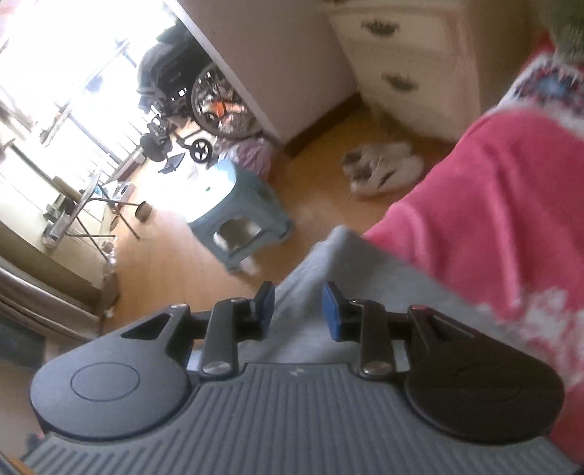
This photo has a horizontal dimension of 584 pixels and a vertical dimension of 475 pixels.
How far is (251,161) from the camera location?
3.282 feet

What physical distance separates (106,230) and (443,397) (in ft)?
8.07

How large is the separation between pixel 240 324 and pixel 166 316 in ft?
0.08

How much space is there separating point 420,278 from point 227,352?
14.4 centimetres

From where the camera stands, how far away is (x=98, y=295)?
143.7cm

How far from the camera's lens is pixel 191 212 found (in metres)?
0.81

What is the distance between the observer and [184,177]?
5.269 ft

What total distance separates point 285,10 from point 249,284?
0.94m

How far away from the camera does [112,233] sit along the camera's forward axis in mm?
1806

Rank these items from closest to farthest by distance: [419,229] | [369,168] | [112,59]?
[419,229], [369,168], [112,59]

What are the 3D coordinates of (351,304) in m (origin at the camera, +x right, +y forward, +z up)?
(0.021, 0.098, -0.027)

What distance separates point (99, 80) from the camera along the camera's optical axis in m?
1.68

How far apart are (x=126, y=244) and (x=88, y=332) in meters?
0.65

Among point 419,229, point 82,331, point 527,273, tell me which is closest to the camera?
point 527,273

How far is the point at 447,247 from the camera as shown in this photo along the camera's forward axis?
168mm

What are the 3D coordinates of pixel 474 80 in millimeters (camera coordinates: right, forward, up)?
(352, 388, 301)

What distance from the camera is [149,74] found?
98.8cm

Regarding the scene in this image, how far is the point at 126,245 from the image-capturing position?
1.56 m

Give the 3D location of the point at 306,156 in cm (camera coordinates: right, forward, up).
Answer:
(3.7, 108.8, 31.5)

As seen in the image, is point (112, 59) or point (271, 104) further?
point (112, 59)

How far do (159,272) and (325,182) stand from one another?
89.7 cm

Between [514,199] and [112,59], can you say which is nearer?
[514,199]

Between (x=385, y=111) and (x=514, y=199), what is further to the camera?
(x=385, y=111)
